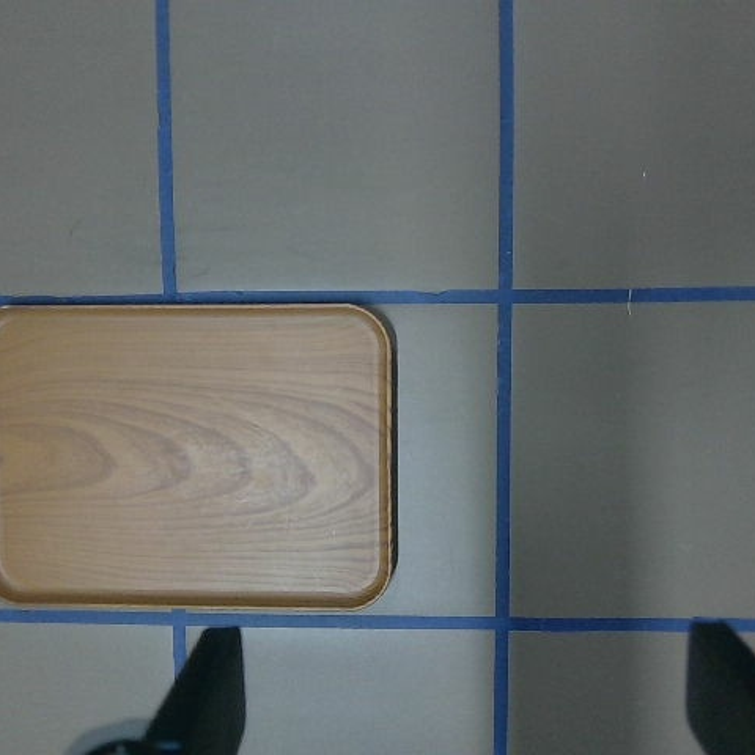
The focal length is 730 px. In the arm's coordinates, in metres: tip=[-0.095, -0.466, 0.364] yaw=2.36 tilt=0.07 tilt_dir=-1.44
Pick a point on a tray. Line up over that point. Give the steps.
Tray: pixel (173, 455)
Where the gripper would land: (447, 425)
Offset right in the image: about -0.201 m
Offset up in the image: about -0.020 m
Image right, in the arm's axes = (cos(yaw), sin(yaw)) = (cos(2.36), sin(2.36)) = (-0.710, 0.704)
Image up, in the arm's axes = (-sin(yaw), cos(yaw)) = (-0.704, -0.710)
Move = offset right * image right + offset up * image up = -0.201 * (-0.710, 0.704) + (-0.020) * (-0.704, -0.710) = (0.157, -0.127) m
Goal = tip + move = (-0.095, -0.466) + (0.157, -0.127) = (0.062, -0.593) m
Length of the move = sqrt(0.157^2 + (-0.127)^2) = 0.202 m
Lined up to begin with (within 0.02 m)? 0.202 >= 0.02, so no
